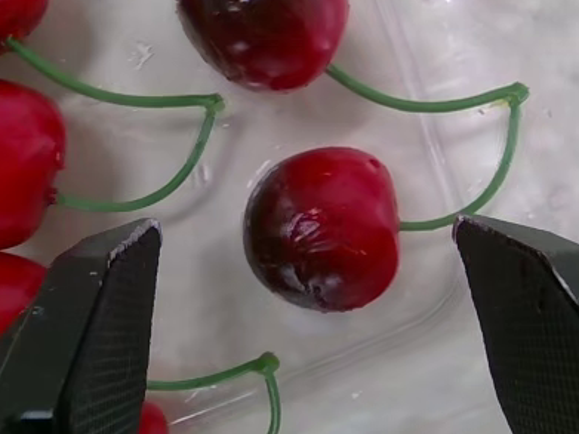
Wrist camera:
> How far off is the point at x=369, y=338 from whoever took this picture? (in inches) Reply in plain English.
The point at x=369, y=338 sits about 5.3 inches away.
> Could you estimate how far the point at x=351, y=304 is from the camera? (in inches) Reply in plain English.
Roughly 4.5 inches.
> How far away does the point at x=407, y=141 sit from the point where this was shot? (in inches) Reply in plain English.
5.1 inches or so.
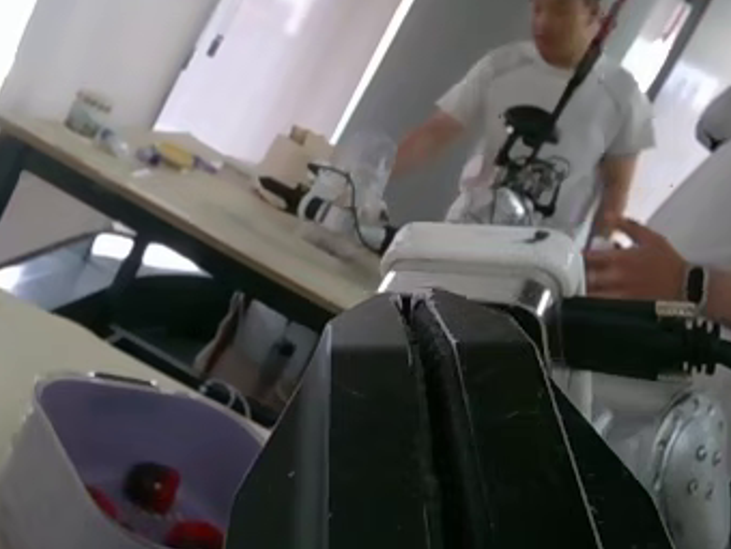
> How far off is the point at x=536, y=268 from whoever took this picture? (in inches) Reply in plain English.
The point at x=536, y=268 sits about 7.1 inches away.
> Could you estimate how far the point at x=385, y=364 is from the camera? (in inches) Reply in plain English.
Roughly 2.9 inches.
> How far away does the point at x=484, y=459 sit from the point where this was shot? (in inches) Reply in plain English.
2.5 inches or so.
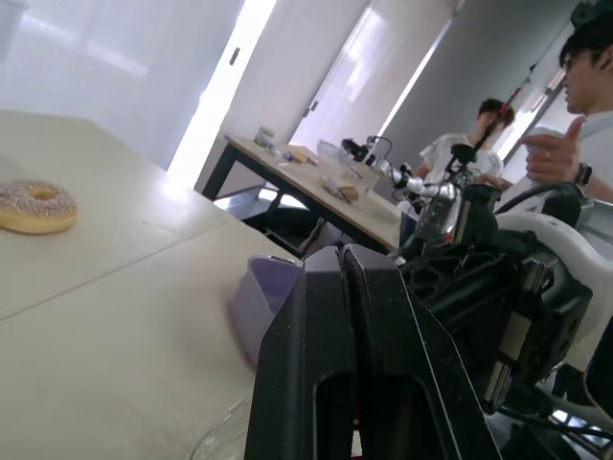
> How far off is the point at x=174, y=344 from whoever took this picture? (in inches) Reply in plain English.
The point at x=174, y=344 sits about 14.9 inches away.
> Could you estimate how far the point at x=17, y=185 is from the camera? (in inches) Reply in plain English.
Roughly 16.0 inches.
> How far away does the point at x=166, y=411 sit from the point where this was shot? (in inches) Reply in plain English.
12.1 inches or so.
